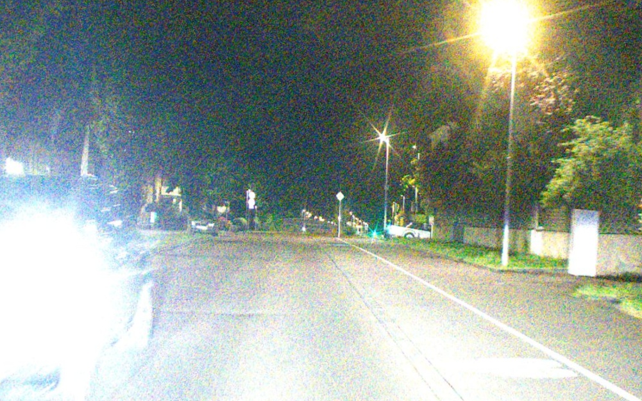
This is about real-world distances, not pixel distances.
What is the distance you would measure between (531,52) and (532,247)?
279 inches

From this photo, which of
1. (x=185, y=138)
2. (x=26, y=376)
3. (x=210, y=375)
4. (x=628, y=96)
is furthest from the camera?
(x=185, y=138)

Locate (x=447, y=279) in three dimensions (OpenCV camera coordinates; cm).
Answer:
(279, 168, 2287)

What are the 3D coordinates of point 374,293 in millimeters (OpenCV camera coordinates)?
(968, 1613, 18794)

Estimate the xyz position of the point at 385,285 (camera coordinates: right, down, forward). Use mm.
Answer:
(1300, 1629, 20727)

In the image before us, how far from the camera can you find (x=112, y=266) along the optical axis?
8873mm

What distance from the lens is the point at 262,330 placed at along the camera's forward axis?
520 inches

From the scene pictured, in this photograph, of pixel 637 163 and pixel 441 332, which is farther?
pixel 637 163

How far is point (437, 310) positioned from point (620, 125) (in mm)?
15521

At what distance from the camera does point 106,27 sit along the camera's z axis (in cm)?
3383

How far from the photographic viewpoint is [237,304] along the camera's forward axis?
54.8 ft

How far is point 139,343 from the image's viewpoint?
429 inches

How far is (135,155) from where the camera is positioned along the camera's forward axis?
109ft

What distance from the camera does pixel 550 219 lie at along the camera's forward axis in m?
31.7

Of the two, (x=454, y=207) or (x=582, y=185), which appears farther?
(x=454, y=207)

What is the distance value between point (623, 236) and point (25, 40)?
1649 centimetres

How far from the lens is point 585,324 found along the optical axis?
46.2ft

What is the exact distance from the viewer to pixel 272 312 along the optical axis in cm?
1560

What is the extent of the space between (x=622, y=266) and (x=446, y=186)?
81.8 feet

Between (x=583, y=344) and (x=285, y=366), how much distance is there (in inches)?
146

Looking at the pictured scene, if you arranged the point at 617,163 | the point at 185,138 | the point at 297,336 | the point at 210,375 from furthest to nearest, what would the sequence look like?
the point at 185,138
the point at 617,163
the point at 297,336
the point at 210,375

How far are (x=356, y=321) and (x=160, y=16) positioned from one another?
855 inches

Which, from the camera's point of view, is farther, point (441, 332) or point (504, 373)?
point (441, 332)
